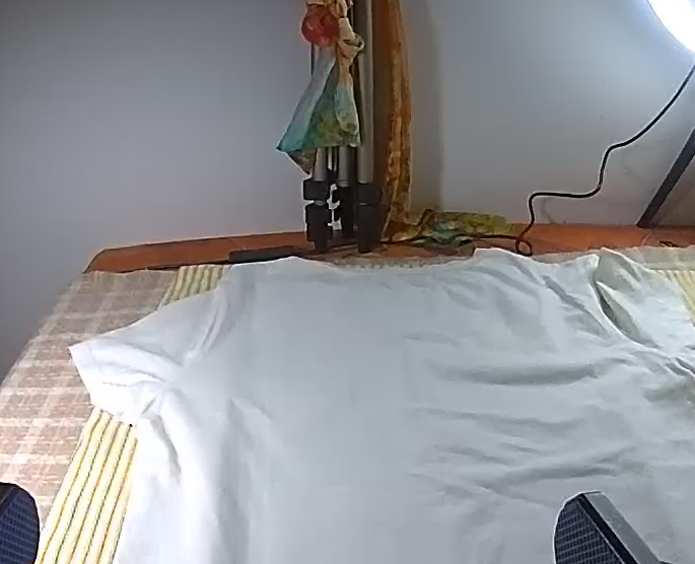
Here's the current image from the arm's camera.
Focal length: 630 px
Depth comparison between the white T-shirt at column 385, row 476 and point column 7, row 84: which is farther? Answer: Point column 7, row 84.
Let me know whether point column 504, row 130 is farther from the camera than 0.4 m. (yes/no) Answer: Yes.
